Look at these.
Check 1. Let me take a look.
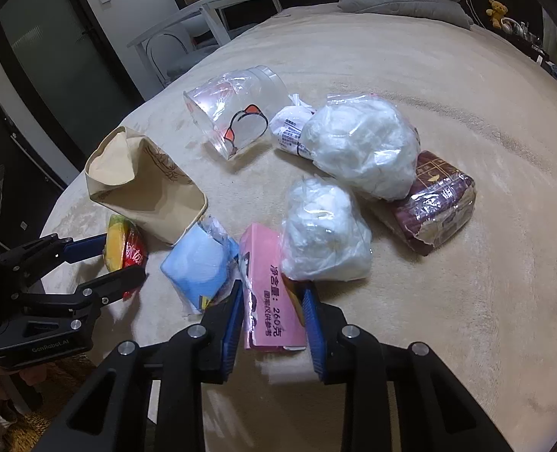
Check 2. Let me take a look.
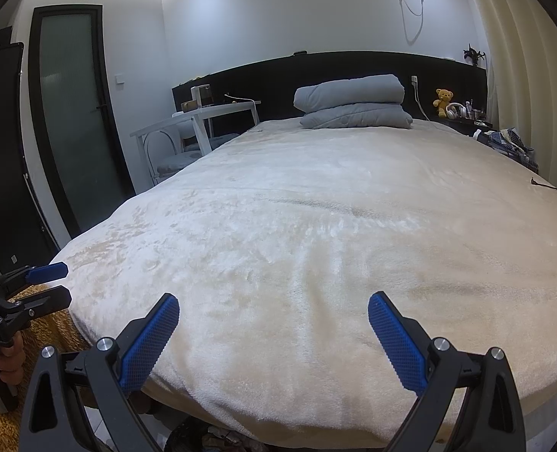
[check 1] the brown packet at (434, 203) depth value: 103 millimetres
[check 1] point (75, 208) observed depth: 251 millimetres
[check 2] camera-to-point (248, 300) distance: 248 millimetres
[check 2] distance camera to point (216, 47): 1690 millimetres
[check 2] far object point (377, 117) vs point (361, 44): point (361, 44)
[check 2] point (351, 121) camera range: 1187 millimetres
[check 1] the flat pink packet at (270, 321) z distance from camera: 99 millimetres
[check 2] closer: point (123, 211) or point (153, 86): point (123, 211)
